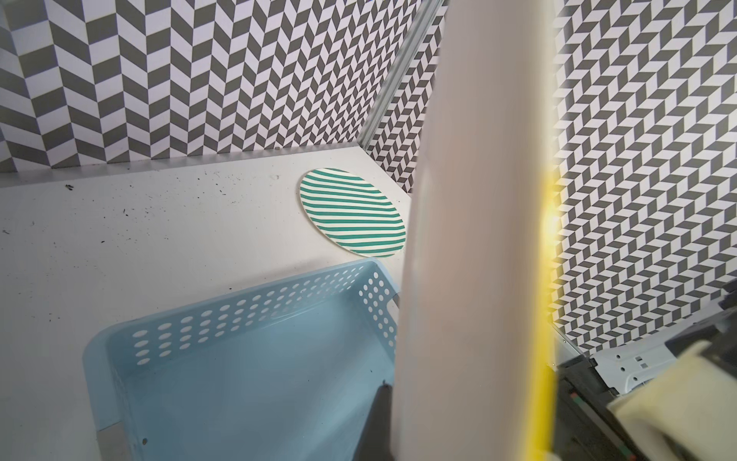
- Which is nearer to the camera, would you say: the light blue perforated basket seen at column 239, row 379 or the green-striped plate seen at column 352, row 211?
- The light blue perforated basket
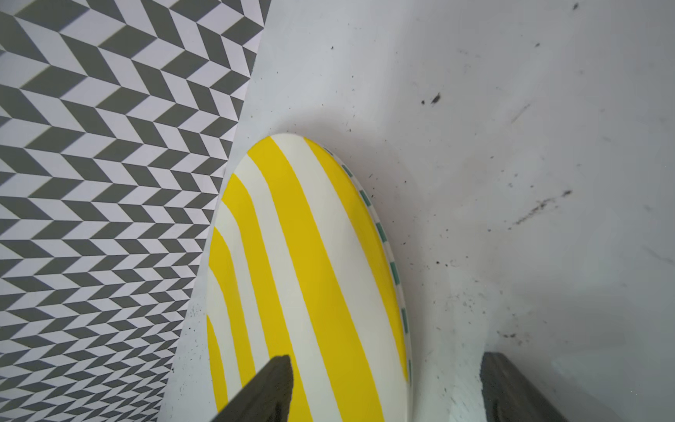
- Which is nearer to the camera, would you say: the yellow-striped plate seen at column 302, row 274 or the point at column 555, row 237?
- The point at column 555, row 237
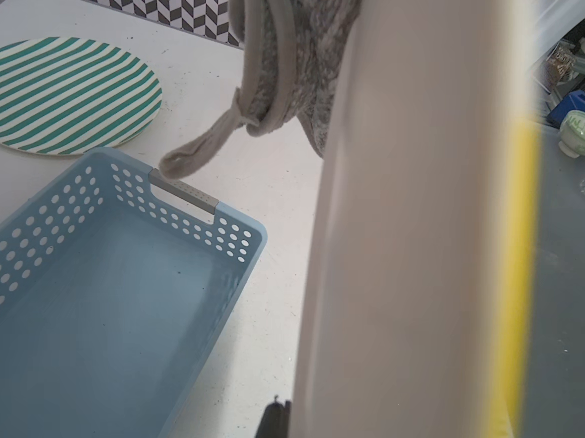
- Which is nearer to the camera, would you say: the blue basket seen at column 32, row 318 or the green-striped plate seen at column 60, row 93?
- The blue basket
